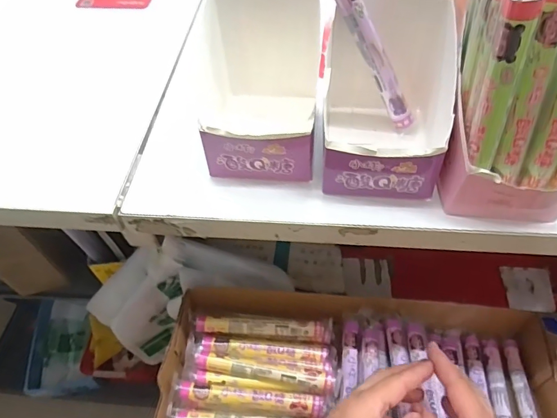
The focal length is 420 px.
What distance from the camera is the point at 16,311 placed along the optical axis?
107.5 cm

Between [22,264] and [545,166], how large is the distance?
2.279ft

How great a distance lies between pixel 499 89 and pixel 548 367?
36.5 centimetres

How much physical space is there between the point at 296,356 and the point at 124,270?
252 millimetres

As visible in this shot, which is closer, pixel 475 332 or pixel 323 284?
pixel 475 332

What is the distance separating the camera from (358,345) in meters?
0.464

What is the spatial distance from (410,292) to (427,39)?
393 millimetres

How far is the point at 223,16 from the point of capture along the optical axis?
1.106 ft

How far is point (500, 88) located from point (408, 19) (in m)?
0.106

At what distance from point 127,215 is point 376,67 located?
219 mm

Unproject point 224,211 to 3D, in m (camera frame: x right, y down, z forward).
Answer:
(-0.041, 0.002, 0.320)

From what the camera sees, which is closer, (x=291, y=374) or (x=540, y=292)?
(x=291, y=374)

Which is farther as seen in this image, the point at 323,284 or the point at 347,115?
the point at 323,284

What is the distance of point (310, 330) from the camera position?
1.550 feet

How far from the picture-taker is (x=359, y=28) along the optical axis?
29.6 cm

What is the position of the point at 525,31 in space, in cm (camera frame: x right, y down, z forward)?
(12.1, -8.7, 20.3)

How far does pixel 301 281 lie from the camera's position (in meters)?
0.637

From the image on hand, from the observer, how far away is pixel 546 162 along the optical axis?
256 mm

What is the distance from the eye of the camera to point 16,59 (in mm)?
664

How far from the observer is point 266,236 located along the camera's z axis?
0.321 m

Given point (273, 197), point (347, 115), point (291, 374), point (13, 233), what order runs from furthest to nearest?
point (13, 233) → point (291, 374) → point (347, 115) → point (273, 197)

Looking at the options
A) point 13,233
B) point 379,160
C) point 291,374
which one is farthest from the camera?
point 13,233

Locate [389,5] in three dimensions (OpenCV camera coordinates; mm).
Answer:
(78, -141, 291)
